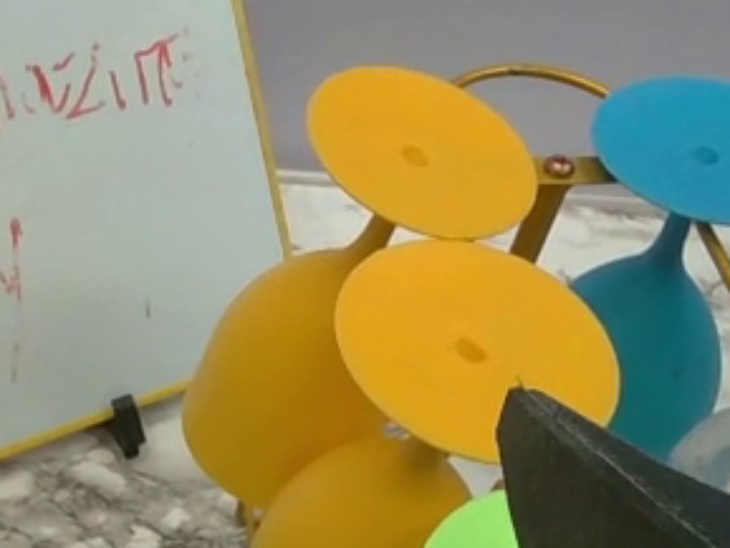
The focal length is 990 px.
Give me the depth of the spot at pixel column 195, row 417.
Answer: 38.6 cm from the camera.
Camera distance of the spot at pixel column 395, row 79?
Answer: Estimated at 32.9 cm.
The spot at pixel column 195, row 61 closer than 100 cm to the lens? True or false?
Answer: true
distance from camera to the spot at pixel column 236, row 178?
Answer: Looks like 60.9 cm.
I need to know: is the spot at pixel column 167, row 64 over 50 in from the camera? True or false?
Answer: false
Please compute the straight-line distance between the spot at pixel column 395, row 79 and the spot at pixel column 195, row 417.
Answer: ~15.4 cm
